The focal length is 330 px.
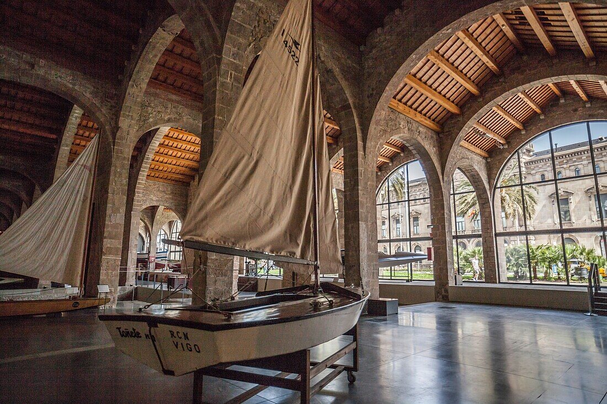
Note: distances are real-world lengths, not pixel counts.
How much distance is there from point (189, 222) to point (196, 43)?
4.30m

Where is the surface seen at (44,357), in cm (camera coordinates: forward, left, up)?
(353, 279, -168)

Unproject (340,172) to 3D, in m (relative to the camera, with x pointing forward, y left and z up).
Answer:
(15.94, -1.82, 1.45)

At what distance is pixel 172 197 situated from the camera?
17188 mm

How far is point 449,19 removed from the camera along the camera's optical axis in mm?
6355

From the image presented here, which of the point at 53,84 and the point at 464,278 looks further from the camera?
the point at 464,278

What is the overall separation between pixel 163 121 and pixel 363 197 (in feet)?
19.5

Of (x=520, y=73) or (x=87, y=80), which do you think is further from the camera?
(x=520, y=73)

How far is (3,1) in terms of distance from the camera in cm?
632

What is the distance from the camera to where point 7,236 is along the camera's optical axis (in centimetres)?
473

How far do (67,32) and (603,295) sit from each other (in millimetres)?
13461

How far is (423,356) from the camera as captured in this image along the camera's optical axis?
3.83 m

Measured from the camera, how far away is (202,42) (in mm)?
5145

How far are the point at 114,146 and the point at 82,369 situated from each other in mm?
5863

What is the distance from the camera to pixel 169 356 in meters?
1.71

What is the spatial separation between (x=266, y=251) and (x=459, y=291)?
996 cm

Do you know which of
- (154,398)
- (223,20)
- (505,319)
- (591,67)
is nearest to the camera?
(154,398)

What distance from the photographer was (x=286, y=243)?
2662 millimetres

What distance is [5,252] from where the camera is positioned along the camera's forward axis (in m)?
4.73

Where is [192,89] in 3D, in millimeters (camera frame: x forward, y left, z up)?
(9430, 3194, 3266)

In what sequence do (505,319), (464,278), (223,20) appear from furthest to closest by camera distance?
(464,278) → (505,319) → (223,20)

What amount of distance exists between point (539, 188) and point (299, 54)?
19737 millimetres

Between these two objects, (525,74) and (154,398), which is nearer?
(154,398)
